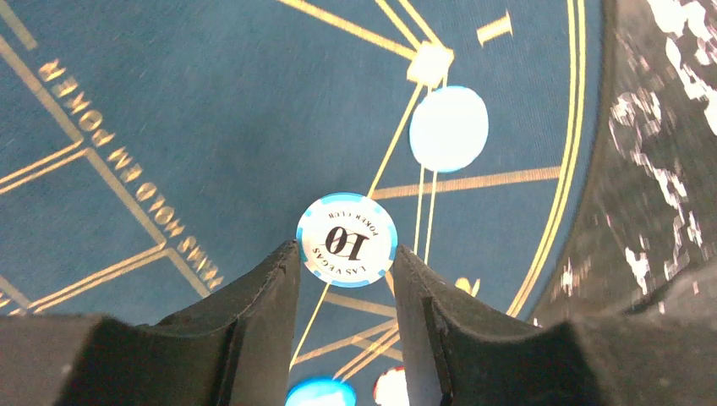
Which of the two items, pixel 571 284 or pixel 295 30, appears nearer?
pixel 295 30

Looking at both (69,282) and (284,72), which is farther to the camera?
(69,282)

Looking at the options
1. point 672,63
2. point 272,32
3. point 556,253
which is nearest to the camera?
point 272,32

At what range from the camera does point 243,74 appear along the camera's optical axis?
162 mm

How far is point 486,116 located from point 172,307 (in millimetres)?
207

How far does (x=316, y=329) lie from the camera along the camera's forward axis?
0.779ft

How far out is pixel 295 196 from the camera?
0.192 m

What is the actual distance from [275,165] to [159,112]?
57mm

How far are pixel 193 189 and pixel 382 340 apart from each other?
0.157 m

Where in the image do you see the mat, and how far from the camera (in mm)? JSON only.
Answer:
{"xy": [170, 127], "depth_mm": 168}

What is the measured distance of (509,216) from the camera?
215 mm

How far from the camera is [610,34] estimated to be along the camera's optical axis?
0.574 feet

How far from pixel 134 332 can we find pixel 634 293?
1.084ft

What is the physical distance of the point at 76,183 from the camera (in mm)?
175

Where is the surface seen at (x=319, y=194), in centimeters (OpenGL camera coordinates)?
(-1.7, 0.6, -19.3)

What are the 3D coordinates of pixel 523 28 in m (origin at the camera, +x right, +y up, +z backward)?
(0.079, 0.082, -0.167)

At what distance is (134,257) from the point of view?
0.197 metres

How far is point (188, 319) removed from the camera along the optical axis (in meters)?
0.073
